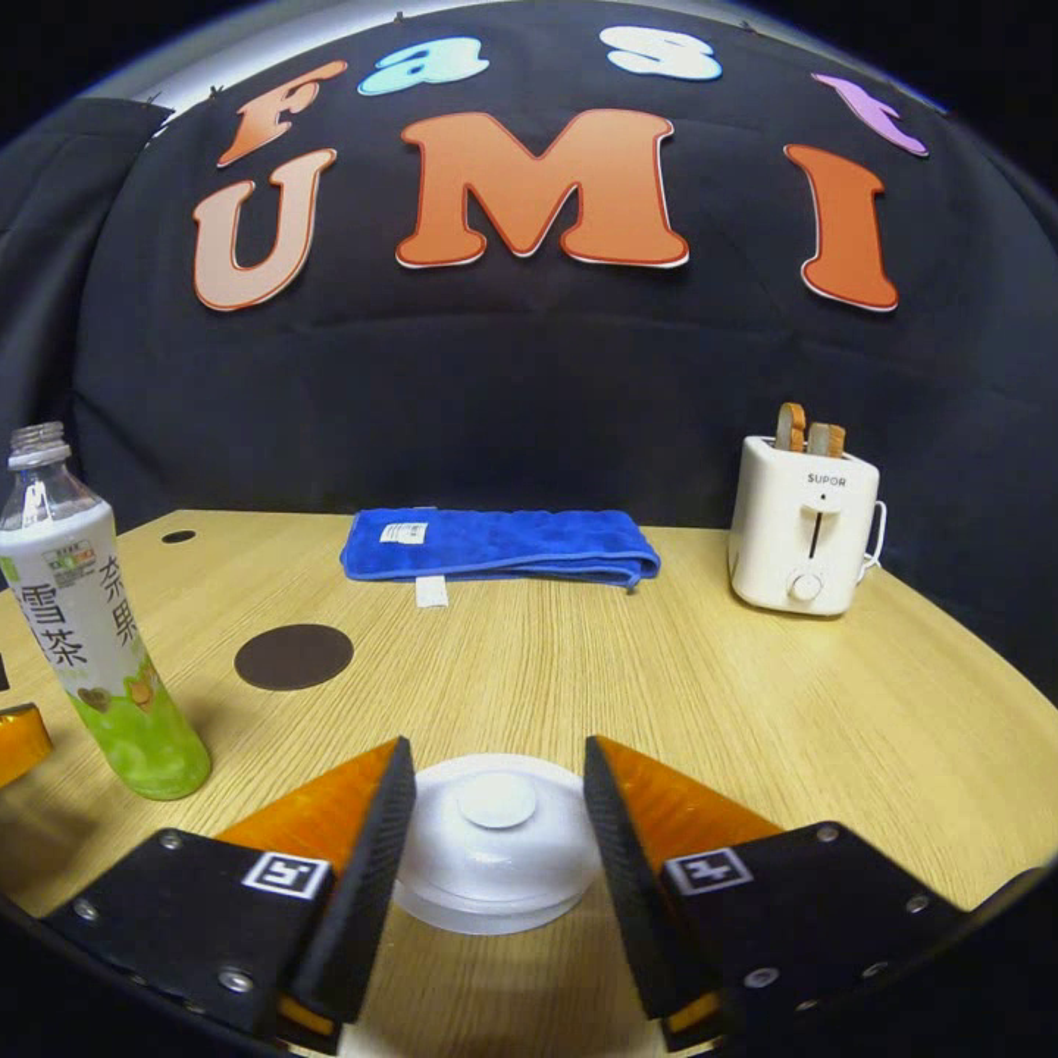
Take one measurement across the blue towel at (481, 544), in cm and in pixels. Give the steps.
Physical size ≈ 34.8 cm
Edge pixels: (348, 540), (653, 550)
Size in the image = √((653 - 348)² + (550 - 540)²) = 305 px
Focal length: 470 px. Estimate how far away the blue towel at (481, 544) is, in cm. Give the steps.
Distance from the camera = focal length · physical size / size in the image = 470 · 34.8 / 305 = 53.6 cm
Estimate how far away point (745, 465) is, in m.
0.452
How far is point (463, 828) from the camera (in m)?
0.118
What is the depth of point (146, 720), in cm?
15.2
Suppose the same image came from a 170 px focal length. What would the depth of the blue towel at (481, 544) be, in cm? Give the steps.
Distance from the camera = focal length · physical size / size in the image = 170 · 34.8 / 305 = 19.4 cm
